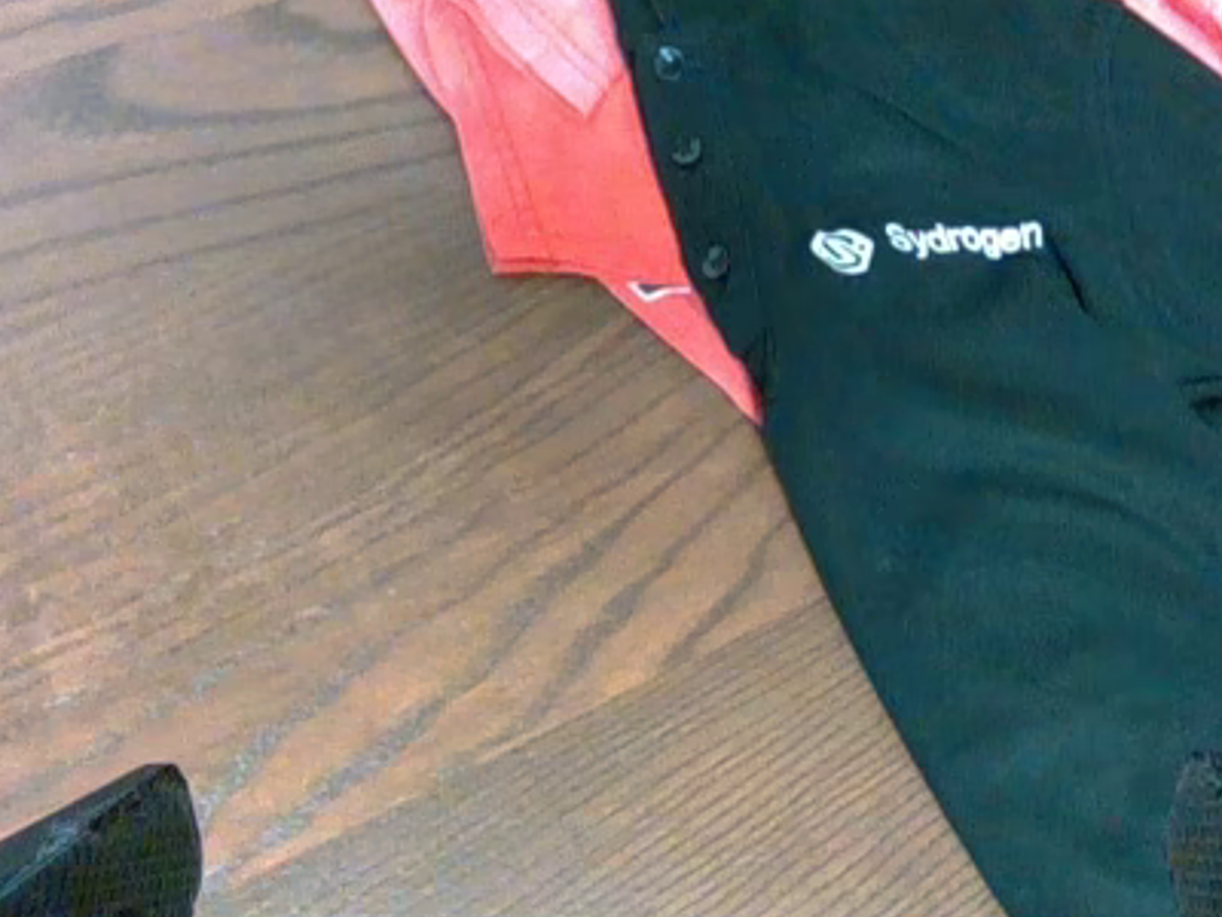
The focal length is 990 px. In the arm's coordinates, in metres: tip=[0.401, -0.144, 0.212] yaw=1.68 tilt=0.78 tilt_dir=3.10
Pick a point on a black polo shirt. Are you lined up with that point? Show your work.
Black polo shirt: pixel (1064, 298)
Where the gripper would land, going straight down: (569, 838)
Error right in the image ≈ 0.168 m
Error up in the image ≈ 0.184 m
Image right, in the arm's axes = (cos(yaw), sin(yaw)) = (cos(1.68), sin(1.68)) = (-0.109, 0.994)
Image up, in the arm's axes = (-sin(yaw), cos(yaw)) = (-0.994, -0.109)
Move = error right · image right + error up · image up = 0.168 · (-0.109, 0.994) + 0.184 · (-0.994, -0.109) = (-0.201, 0.147) m
New position = tip + move = (0.401, -0.144) + (-0.201, 0.147) = (0.200, 0.003) m
Length of the move = √((-0.201)² + 0.147²) = 0.249 m
Lined up (within 0.02 m)? 0.249 ≥ 0.02, so no
